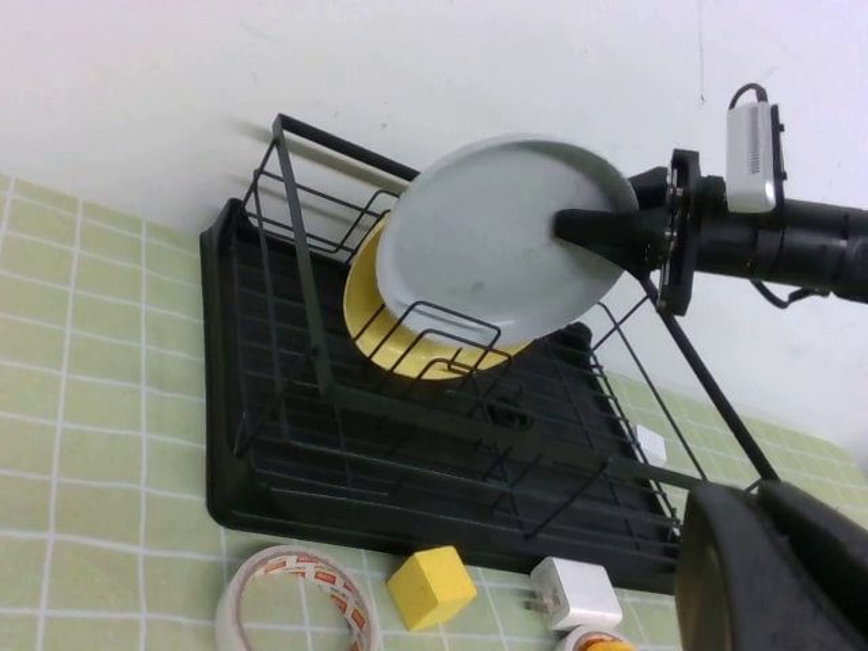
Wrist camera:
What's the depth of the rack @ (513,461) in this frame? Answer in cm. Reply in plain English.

Looking through the camera, the rack @ (513,461) is about 69.5cm away.

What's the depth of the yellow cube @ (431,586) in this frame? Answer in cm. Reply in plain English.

Looking through the camera, the yellow cube @ (431,586) is about 51.3cm away.

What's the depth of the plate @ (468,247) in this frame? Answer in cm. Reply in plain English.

Looking through the camera, the plate @ (468,247) is about 59.9cm away.

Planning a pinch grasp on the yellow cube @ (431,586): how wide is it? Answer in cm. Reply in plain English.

A gripper closing on the yellow cube @ (431,586) needs an opening of about 5.0cm.

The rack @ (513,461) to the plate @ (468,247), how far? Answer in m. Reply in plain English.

The rack @ (513,461) and the plate @ (468,247) are 0.202m apart.

